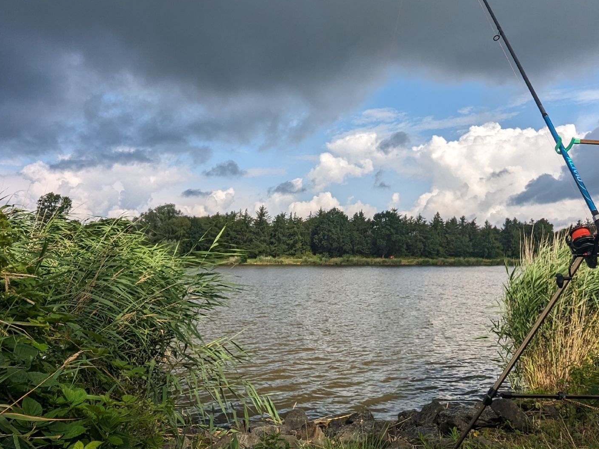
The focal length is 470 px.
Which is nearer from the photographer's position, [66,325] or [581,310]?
[66,325]

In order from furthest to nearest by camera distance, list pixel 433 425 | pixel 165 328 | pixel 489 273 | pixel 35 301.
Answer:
pixel 489 273 > pixel 433 425 > pixel 165 328 > pixel 35 301

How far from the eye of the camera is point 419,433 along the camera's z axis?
5268 mm

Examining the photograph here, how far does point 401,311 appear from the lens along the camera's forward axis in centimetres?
2009

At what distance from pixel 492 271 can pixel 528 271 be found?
2006 inches

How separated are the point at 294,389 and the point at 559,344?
4807 millimetres

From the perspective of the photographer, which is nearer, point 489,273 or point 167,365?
point 167,365

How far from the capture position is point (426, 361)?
11.7 m

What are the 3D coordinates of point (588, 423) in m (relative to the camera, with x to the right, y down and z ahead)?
(3.02, 2.08, 4.87)

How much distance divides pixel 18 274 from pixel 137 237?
2.70 meters

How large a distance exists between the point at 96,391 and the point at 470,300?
23.2 metres

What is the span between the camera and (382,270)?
5712cm

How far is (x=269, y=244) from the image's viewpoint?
7598 centimetres

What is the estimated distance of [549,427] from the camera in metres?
5.06

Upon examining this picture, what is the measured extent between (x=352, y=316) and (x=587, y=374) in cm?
1289

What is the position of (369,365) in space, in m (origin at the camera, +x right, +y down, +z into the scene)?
(1.66, 3.34, 11.17)

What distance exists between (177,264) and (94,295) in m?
1.16

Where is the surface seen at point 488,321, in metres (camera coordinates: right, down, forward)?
(7.28, 3.75, 18.09)

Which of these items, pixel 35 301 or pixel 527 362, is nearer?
pixel 35 301

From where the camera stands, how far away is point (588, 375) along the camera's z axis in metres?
5.85

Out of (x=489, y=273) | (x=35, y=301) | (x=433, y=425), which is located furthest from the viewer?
(x=489, y=273)

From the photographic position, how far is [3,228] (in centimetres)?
274

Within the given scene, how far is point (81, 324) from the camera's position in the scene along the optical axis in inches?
148
